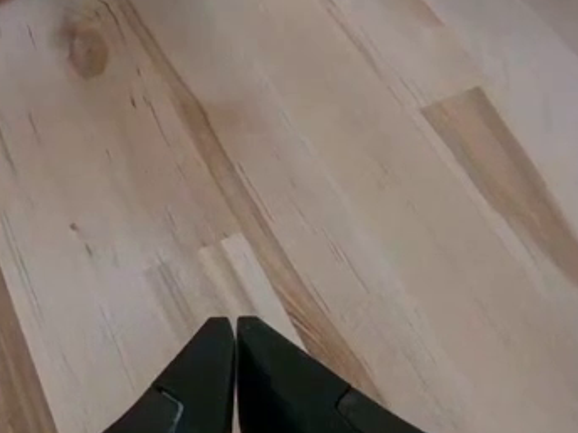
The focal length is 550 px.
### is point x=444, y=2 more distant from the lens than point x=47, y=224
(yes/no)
yes

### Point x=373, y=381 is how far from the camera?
0.192 m

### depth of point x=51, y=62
0.231 m

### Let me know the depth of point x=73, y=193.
0.205 m

